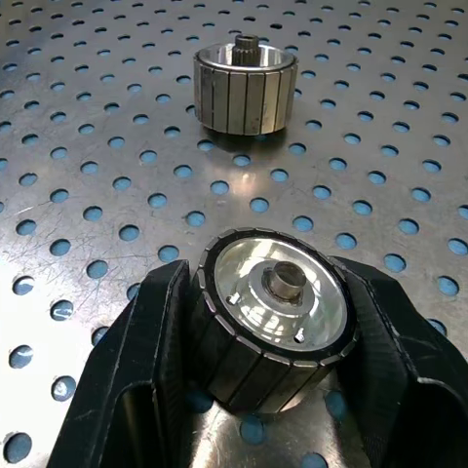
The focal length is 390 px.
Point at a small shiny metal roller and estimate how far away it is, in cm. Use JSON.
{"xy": [246, 78], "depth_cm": 12.2}
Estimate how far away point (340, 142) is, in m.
0.147
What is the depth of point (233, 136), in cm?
15.0
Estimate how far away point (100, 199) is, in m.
0.131
